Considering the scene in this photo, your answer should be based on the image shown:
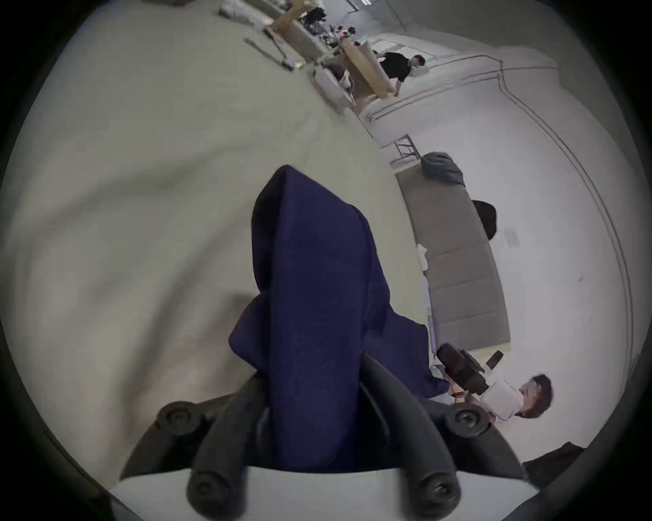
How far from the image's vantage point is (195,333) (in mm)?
101

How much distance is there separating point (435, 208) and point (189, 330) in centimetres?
113.1

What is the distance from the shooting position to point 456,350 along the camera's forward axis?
28.3 centimetres

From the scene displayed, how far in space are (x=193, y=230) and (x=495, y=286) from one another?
3.391 ft

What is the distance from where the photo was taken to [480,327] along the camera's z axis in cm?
65.8

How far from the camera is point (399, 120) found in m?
2.90

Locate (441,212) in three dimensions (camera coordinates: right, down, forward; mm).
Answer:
(619, -262, 906)

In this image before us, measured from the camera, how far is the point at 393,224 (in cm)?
61.2

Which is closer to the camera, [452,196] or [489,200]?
[452,196]

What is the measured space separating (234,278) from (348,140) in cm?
53.8

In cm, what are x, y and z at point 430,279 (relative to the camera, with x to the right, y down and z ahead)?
(52.0, 9.2, 87.4)

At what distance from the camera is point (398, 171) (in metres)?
1.14

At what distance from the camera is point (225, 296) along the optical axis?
0.13m

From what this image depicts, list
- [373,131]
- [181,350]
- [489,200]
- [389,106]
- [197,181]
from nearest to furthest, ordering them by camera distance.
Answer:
[181,350], [197,181], [489,200], [389,106], [373,131]

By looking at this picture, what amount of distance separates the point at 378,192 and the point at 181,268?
585mm

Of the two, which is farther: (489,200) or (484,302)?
(489,200)

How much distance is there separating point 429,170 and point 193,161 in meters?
1.15

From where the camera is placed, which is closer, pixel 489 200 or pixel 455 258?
pixel 455 258

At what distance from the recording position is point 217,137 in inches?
5.73

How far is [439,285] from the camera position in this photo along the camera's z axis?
836 millimetres

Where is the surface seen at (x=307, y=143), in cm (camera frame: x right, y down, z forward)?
(-3.2, -19.8, 28.6)

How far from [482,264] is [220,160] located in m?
1.02

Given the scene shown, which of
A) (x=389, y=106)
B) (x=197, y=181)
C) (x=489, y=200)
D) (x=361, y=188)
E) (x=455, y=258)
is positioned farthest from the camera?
(x=389, y=106)
